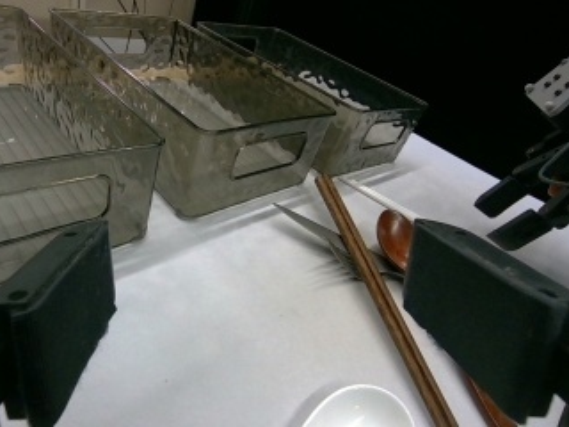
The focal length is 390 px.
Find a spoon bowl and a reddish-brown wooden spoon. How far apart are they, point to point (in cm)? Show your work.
Spoon bowl: at (360, 406), depth ≈ 19.3 cm
Reddish-brown wooden spoon: at (395, 235), depth ≈ 30.0 cm
Offset in the image plane ≈ 10.2 cm
Depth offset = 30.0 - 19.3 = 10.7 cm
Total distance = √(offset in the image plane² + depth offset²) = √(10.2² + 10.7²) = 14.8 cm
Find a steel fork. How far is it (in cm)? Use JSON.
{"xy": [342, 257], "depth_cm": 29.3}
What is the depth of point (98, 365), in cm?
18.9
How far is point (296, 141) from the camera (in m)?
0.338
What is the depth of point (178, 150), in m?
0.270
